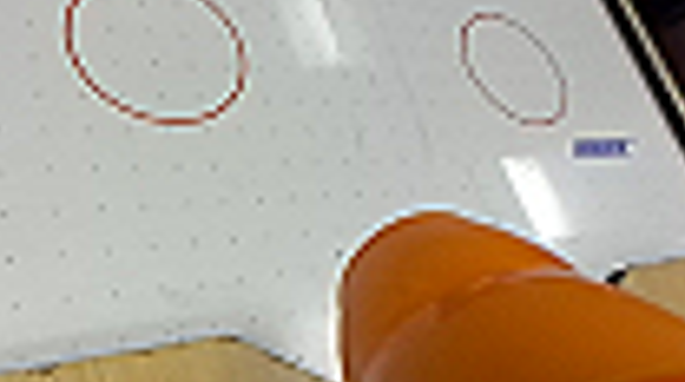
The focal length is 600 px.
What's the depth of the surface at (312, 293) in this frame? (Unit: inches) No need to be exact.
Approximately 15 inches
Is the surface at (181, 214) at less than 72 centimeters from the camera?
Yes
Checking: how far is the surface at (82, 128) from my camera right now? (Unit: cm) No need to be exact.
Approximately 35 centimeters
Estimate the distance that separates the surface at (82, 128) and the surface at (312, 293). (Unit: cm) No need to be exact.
Approximately 18 centimeters
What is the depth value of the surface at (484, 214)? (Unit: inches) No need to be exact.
Approximately 19 inches
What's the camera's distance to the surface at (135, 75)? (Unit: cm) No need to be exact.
Approximately 38 centimeters
